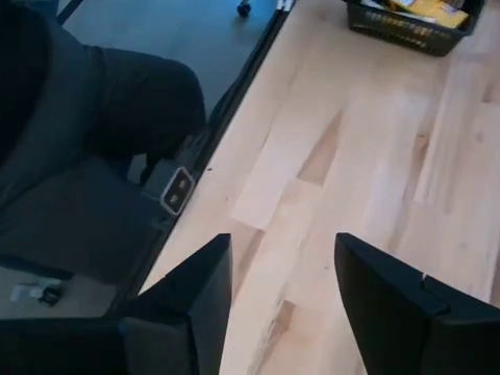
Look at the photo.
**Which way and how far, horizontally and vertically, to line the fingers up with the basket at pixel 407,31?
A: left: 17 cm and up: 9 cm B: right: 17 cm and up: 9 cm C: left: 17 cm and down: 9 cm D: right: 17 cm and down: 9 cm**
B

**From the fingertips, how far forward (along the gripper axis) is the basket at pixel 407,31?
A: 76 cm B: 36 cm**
B

